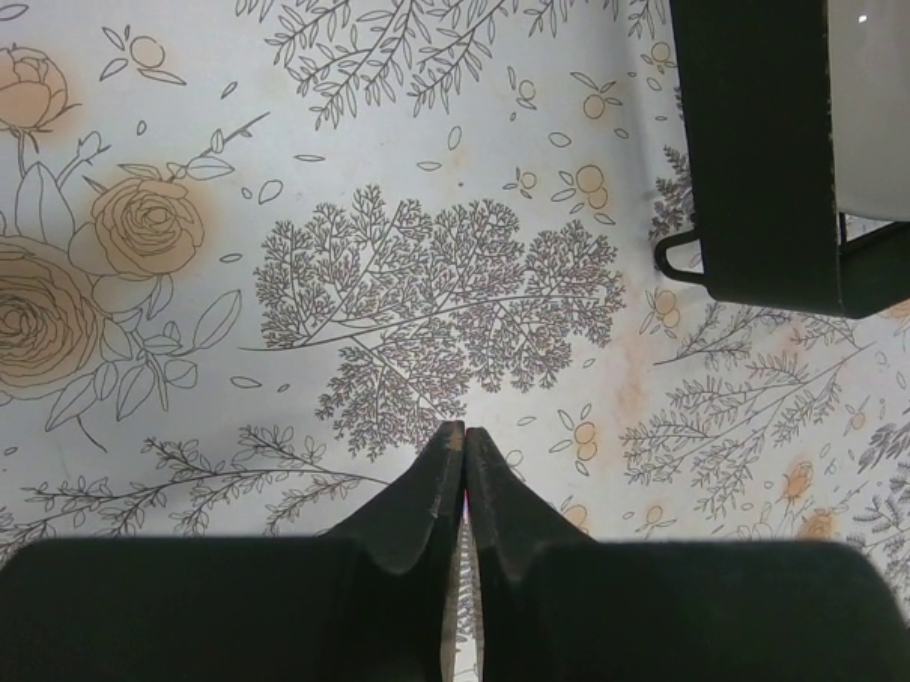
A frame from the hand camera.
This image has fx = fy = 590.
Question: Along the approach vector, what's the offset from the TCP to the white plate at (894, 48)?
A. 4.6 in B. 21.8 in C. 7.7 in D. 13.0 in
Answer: A

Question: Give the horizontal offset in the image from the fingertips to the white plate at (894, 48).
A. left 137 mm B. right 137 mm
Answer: B

